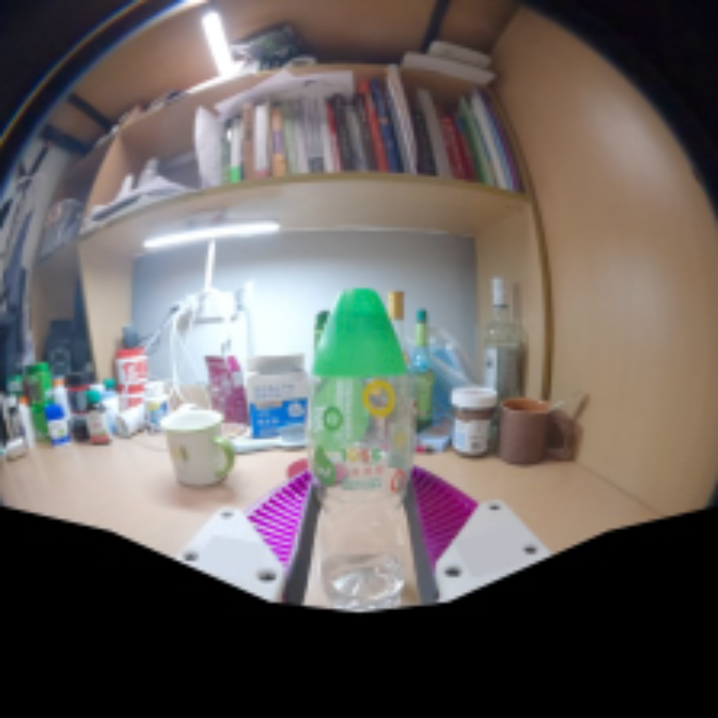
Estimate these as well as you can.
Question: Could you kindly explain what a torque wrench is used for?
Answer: A torque wrench is used to tighten nuts and bolts to a specific torque.

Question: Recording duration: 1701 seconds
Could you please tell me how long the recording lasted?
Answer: 1701 seconds

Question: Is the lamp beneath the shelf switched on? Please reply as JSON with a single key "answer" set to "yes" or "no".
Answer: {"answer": "yes"}

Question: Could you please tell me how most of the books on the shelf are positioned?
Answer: Standing upright

Question: What distance is the white mug near [200, 447] from the camera at (centimetres)? Leave out the unit.
Answer: 31

Question: Need the farther of the point at [184, 296] and the bookshelf near [338, 136] from the camera.
Answer: point at [184, 296]

Question: Checking: how far is the brown cup near [530, 427] from the jar near [475, 418] (centimetres)? Leave out the unit.
Answer: 9

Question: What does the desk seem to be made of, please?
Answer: Wood or wood-like board

Question: Depth-wise, the brown cup near [530, 427] or the jar near [475, 418]: which comes first?
Answer: brown cup

